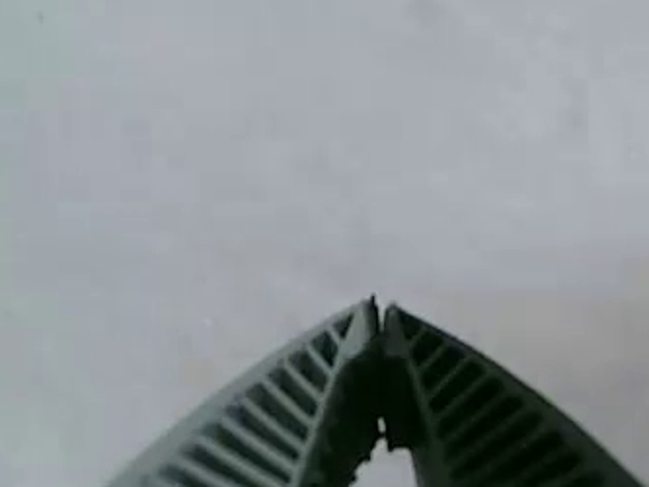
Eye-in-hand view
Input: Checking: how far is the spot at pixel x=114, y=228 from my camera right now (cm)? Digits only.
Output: 15.7
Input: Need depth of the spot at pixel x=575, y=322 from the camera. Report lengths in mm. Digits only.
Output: 146
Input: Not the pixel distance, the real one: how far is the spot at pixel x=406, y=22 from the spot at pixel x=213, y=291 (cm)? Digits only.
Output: 5.6
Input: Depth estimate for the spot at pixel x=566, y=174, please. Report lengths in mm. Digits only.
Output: 144
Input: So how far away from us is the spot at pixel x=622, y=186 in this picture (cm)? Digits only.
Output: 14.3
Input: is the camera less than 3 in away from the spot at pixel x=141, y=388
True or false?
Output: false
